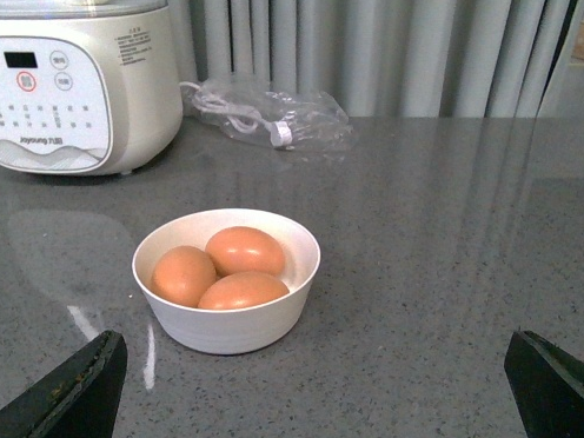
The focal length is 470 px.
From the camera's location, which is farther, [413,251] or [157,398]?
[413,251]

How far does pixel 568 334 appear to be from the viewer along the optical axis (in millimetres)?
303

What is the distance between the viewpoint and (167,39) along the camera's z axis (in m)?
0.519

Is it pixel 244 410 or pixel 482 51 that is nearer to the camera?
pixel 244 410

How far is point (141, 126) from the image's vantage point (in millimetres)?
482

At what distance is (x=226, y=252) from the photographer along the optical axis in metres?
0.316

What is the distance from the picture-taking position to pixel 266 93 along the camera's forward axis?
59.3 cm

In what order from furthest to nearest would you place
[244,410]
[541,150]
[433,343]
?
[541,150], [433,343], [244,410]

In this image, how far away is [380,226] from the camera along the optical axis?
16.80 inches

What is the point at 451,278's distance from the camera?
355mm

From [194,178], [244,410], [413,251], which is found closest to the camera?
[244,410]

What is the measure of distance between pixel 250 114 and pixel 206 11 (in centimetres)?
17.5

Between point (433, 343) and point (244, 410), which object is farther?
point (433, 343)

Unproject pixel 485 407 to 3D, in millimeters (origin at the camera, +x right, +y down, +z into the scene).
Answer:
(104, 101, 251)

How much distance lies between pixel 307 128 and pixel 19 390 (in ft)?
1.397

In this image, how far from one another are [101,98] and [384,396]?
0.359 meters

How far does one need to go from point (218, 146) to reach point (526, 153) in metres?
0.384

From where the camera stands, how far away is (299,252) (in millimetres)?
320

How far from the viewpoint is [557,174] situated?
0.535 metres

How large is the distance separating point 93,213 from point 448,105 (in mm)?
565

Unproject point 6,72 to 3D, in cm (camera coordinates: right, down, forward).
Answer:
(-26.4, -13.6, 42.4)

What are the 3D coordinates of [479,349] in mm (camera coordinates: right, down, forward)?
(116, 80, 290)

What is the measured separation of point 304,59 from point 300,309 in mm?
497
